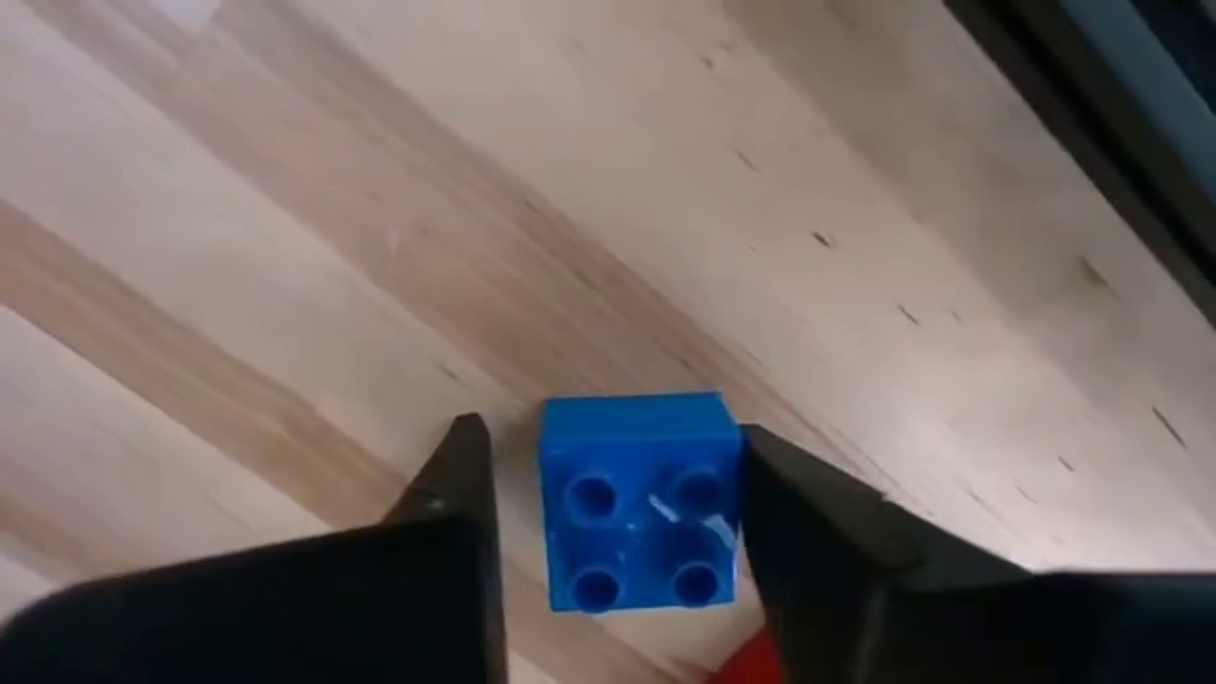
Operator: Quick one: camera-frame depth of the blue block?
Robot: about 9.0 centimeters
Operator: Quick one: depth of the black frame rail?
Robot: about 9.4 centimeters
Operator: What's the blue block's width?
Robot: about 2.9 centimeters
